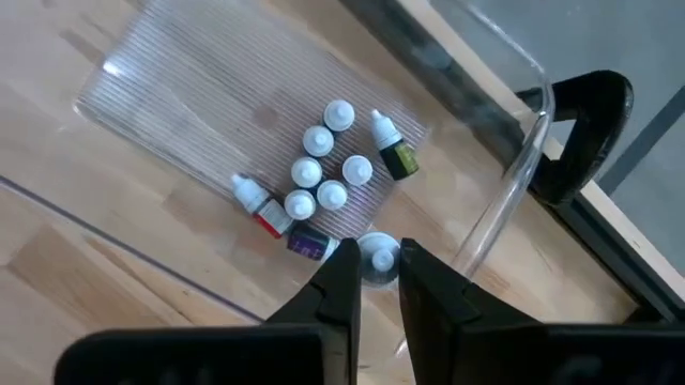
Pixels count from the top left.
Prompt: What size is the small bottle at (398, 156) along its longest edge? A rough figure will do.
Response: 5 cm

